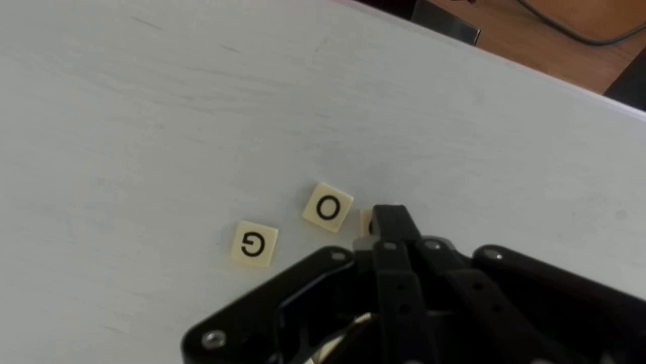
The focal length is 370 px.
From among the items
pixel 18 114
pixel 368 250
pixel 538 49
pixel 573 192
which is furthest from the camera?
pixel 538 49

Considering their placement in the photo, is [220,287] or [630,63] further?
[630,63]

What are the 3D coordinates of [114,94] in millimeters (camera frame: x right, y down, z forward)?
(-94, -40, 165)

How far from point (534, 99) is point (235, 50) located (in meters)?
0.15

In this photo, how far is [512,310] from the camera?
0.09 m

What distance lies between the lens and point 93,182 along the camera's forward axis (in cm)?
16.7

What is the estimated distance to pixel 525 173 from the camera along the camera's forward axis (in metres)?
0.18

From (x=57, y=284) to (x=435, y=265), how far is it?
0.17 metres

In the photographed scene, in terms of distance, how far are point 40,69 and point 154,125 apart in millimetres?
53

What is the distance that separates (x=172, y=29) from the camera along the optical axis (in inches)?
6.51

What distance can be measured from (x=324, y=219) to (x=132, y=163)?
0.299ft

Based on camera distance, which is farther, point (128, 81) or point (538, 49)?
point (538, 49)

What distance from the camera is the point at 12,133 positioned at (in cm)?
16.2

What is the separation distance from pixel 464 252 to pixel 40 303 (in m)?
0.20

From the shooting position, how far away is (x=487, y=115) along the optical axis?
7.13 inches

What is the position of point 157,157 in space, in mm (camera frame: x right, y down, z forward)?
(-76, -12, 169)

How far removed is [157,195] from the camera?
17.0cm

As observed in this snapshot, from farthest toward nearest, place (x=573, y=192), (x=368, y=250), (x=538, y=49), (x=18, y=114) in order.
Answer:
(x=538, y=49)
(x=573, y=192)
(x=18, y=114)
(x=368, y=250)

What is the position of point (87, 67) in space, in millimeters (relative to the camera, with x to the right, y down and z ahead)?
(-105, -51, 163)

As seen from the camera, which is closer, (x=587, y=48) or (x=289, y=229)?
(x=289, y=229)

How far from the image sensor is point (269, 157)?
173 mm

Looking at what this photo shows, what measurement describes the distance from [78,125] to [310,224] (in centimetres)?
11.3

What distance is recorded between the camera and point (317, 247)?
0.584 feet
